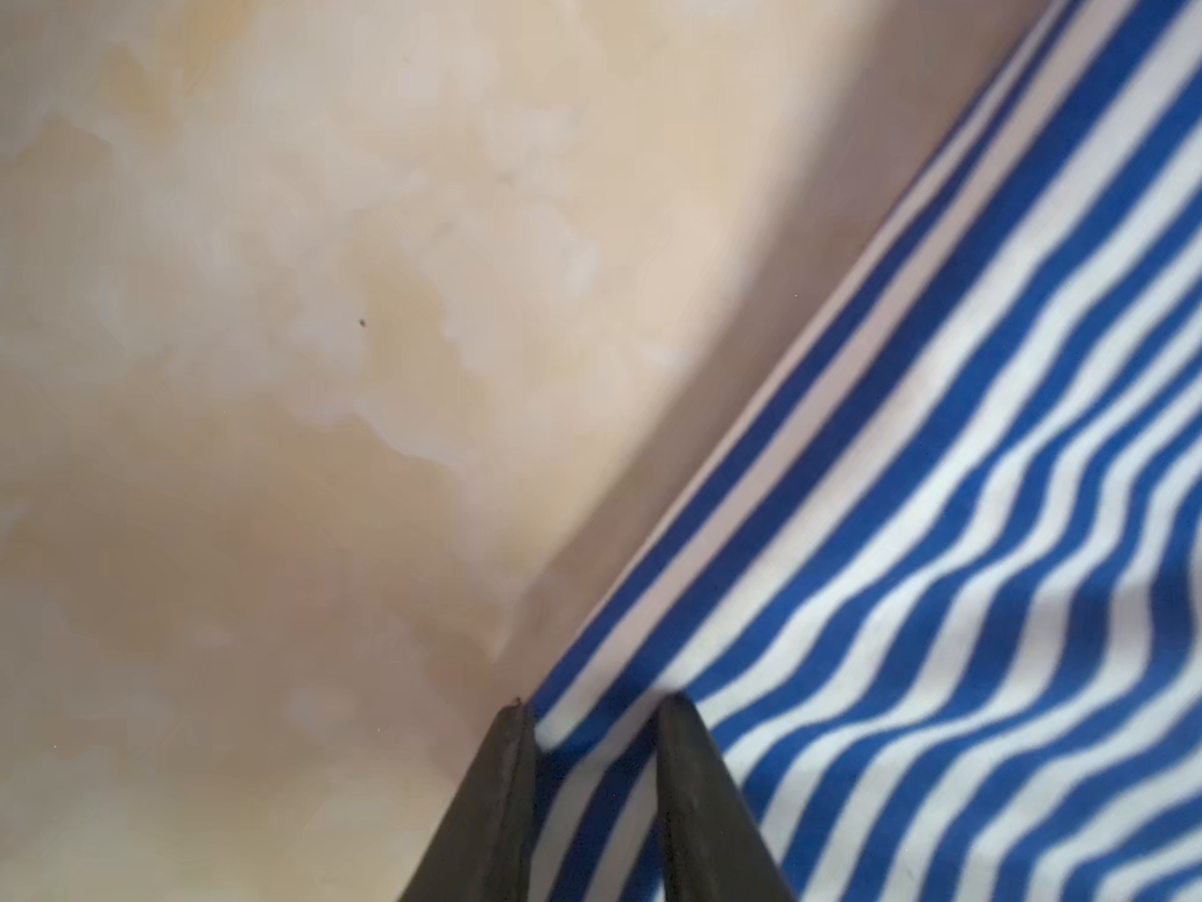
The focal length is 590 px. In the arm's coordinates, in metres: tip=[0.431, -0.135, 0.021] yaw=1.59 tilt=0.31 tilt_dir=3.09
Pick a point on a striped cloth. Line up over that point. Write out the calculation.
Striped cloth: pixel (1023, 591)
Going straight down, the gripper lands at: (582, 749)
Offset right in the image ≈ 0.064 m
Offset up in the image ≈ 0.027 m
Image right, in the arm's axes = (cos(yaw), sin(yaw)) = (cos(1.59), sin(1.59)) = (-0.019, 1.000)
Image up, in the arm's axes = (-sin(yaw), cos(yaw)) = (-1.000, -0.019)
Move = offset right * image right + offset up * image up = 0.064 * (-0.019, 1.000) + 0.027 * (-1.000, -0.019) = (-0.028, 0.063) m
Goal = tip + move = (0.431, -0.135) + (-0.028, 0.063) = (0.403, -0.072) m
Length of the move = sqrt((-0.028)^2 + 0.063^2) = 0.069 m
Already lined up (within 0.02 m)? 0.069 >= 0.02, so no
